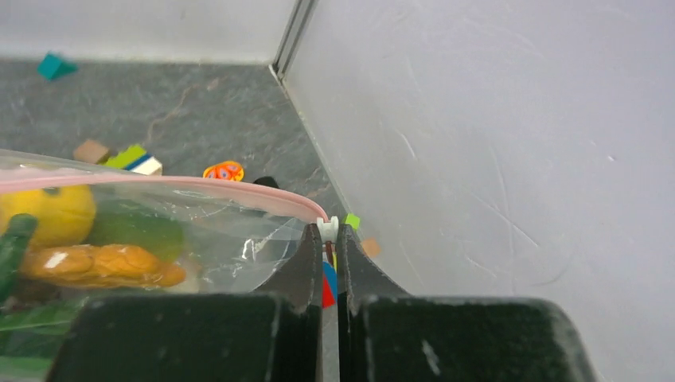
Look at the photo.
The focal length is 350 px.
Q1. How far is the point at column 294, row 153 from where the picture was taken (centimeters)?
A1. Estimated at 64.4 cm.

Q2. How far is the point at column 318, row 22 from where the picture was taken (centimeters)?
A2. Estimated at 65.6 cm.

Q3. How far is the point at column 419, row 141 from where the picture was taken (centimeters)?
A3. Estimated at 51.0 cm.

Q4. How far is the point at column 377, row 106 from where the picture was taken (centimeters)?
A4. Estimated at 56.6 cm.

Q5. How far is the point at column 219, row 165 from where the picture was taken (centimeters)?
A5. Estimated at 52.6 cm.

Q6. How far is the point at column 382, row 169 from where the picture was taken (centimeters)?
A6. Estimated at 58.2 cm.

